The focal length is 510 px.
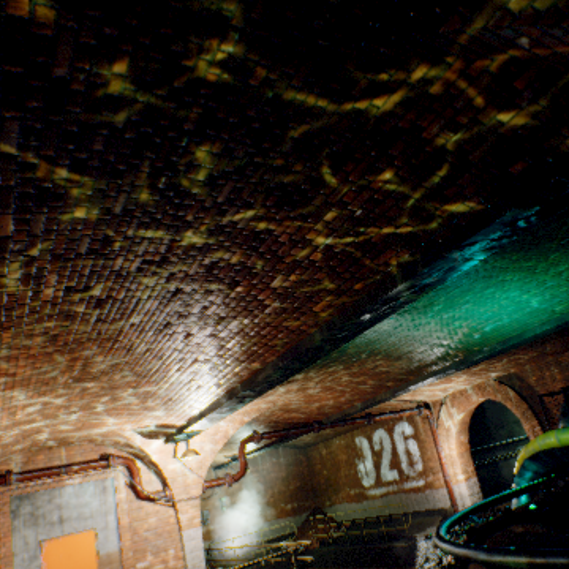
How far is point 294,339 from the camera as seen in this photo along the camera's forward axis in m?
6.79

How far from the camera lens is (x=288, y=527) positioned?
23.8 metres

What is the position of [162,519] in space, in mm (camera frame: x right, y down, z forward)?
(-2913, 5811, 12619)

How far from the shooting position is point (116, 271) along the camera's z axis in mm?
4862

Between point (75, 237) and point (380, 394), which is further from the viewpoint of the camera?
point (380, 394)

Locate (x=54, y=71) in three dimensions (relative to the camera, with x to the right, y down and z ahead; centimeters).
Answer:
(-106, -100, 275)

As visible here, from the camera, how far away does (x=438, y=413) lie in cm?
1755

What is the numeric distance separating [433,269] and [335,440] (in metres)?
20.0

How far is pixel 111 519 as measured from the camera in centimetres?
1213

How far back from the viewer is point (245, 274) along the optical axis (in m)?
5.24

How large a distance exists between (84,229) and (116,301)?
1457 millimetres

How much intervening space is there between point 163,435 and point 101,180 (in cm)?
953

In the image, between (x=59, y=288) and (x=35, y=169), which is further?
(x=59, y=288)

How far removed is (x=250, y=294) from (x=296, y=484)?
71.1 feet

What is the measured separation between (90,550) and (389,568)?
991 cm

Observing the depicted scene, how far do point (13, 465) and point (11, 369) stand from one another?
6686mm

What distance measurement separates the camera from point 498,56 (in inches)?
114

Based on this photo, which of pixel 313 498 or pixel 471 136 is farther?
pixel 313 498

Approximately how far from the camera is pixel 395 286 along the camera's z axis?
16.9 feet

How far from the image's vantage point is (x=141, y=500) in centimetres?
1264

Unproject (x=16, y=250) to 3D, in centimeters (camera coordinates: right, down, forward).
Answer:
(-192, -22, 416)

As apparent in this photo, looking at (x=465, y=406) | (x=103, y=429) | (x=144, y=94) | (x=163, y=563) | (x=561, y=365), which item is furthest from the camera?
(x=465, y=406)

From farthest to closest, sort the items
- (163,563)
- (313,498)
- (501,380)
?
(313,498) > (501,380) > (163,563)
